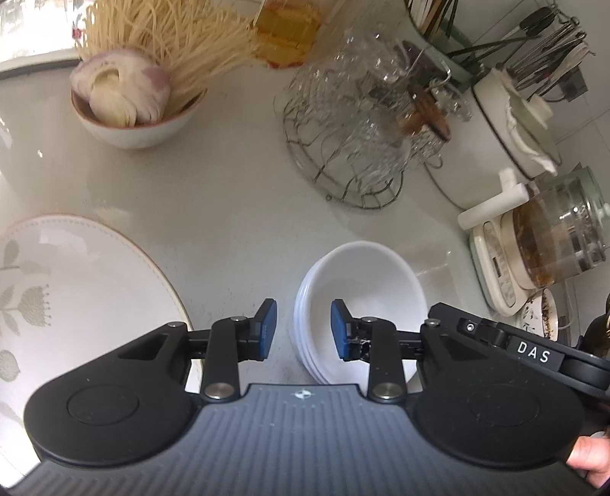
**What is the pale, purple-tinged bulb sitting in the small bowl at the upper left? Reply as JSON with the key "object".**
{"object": "garlic"}

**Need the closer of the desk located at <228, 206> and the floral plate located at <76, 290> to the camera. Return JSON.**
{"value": "floral plate"}

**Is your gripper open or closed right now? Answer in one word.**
Open

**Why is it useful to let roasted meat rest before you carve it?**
Resting helps the meat hold on to its juices when it is cut.

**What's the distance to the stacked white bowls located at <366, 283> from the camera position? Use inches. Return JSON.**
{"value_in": 8.2}

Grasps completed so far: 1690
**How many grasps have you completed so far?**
I have completed 1690 grasps so far.

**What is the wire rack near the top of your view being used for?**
Holding clear glasses

